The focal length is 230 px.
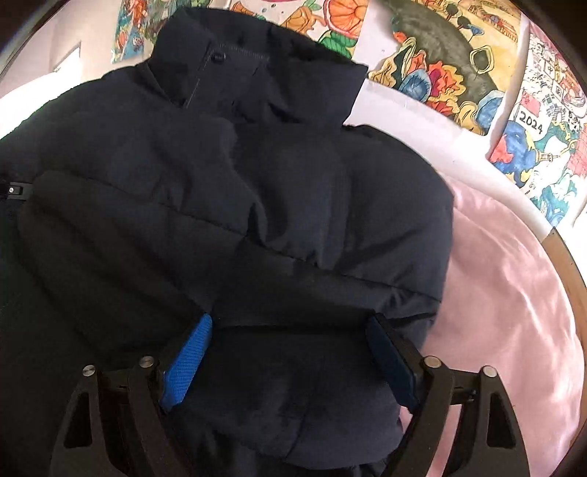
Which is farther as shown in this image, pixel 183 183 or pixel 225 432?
pixel 183 183

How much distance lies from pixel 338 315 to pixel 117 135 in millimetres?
219

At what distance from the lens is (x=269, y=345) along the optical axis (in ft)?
0.345

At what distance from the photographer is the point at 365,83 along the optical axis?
26.0 centimetres

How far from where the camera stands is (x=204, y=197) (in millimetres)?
120

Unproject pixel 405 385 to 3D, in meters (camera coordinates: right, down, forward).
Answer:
(0.042, 0.047, 0.065)

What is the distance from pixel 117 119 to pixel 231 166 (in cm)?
13.7

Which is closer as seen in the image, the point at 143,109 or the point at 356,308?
the point at 356,308

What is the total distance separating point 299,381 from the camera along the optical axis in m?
0.097

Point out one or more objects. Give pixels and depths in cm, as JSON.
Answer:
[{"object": "dark navy puffer jacket", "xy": [227, 205], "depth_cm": 11.8}]

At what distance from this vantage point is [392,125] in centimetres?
28.8

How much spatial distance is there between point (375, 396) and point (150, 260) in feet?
0.443

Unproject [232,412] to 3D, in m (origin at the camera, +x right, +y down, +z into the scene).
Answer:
(-0.027, 0.073, 0.086)

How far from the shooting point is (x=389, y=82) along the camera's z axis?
0.245m

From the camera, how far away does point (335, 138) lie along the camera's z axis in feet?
0.473

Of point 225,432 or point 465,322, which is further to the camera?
point 465,322

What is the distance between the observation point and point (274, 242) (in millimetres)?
113

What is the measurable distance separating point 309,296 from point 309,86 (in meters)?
0.165
